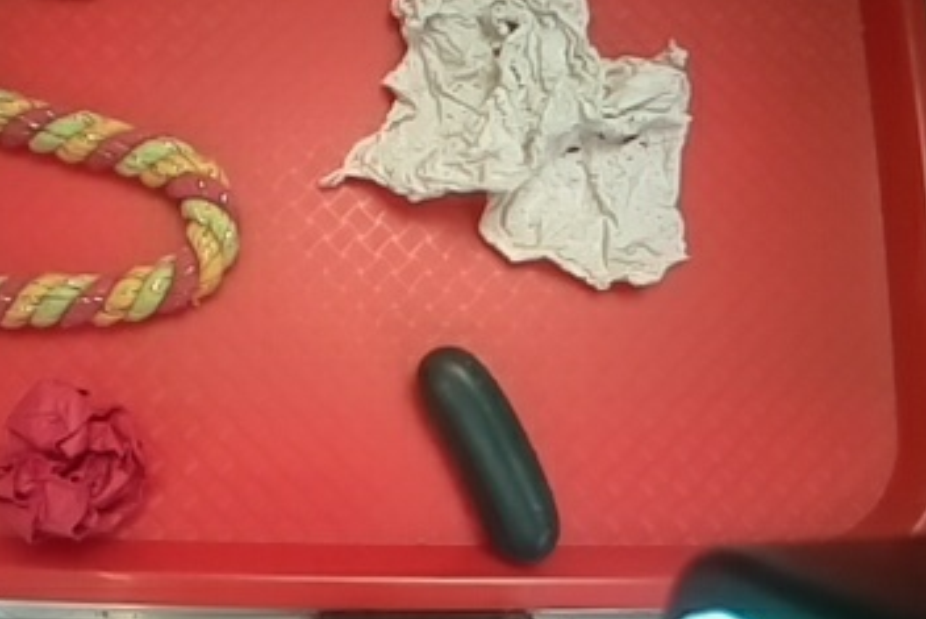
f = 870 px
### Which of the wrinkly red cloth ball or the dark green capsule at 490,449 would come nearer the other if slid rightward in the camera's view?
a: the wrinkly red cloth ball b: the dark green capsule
a

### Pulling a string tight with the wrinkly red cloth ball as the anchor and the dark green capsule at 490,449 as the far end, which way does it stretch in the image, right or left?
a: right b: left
a

